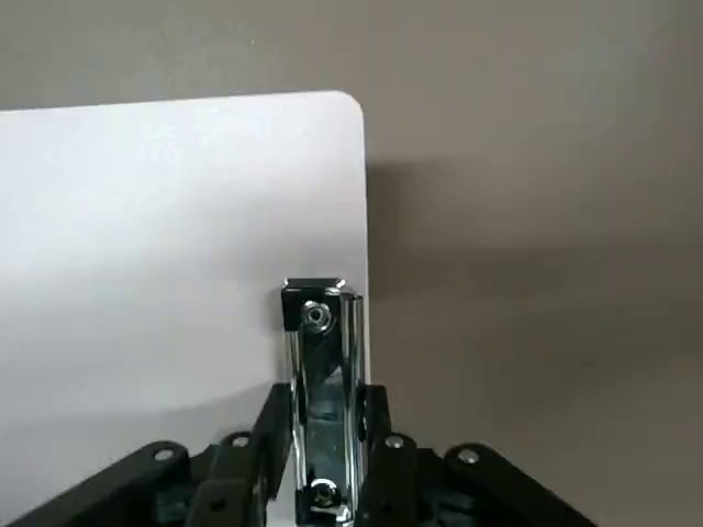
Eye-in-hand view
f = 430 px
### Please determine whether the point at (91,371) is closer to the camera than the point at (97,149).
No

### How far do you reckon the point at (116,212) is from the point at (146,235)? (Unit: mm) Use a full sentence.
The 3D distance between the point at (116,212) and the point at (146,235) comes to 12 millimeters.

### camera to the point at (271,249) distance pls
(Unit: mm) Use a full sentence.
Measured from the camera, the point at (271,249) is 143 millimeters away.

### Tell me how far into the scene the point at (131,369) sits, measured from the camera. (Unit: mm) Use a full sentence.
The point at (131,369) is at a depth of 152 millimeters.

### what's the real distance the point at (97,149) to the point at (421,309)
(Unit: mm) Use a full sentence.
The point at (421,309) lies at a distance from the point at (97,149) of about 194 millimeters.

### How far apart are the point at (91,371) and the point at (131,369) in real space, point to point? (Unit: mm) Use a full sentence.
Measured point to point, the point at (91,371) and the point at (131,369) are 14 millimeters apart.

